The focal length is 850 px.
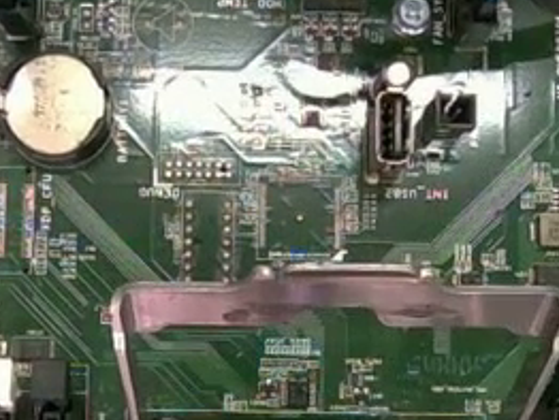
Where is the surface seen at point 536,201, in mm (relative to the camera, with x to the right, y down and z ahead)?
(52, -1, 175)

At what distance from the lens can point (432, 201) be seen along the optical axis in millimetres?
174

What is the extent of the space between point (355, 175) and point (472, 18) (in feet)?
0.121

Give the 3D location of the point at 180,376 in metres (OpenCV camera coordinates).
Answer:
(-0.020, 0.033, 0.165)

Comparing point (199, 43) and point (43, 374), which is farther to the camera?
point (199, 43)

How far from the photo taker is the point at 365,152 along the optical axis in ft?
0.574

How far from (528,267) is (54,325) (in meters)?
0.096

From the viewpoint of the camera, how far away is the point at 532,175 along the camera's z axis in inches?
6.92

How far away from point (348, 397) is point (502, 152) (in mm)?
59

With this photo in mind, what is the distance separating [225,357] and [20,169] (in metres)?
0.056

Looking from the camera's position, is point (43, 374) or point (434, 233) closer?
point (43, 374)

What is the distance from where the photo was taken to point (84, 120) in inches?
6.58

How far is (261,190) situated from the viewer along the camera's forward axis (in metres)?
0.173

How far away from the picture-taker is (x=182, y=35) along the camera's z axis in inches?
7.00

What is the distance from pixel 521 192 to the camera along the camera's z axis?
17.5 centimetres

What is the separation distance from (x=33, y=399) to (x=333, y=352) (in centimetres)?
5.9

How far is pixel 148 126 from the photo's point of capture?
0.571ft

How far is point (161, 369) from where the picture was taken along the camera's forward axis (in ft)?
0.540

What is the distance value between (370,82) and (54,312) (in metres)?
0.079

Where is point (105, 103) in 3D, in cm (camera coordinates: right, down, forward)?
(-3.4, -2.0, 16.9)
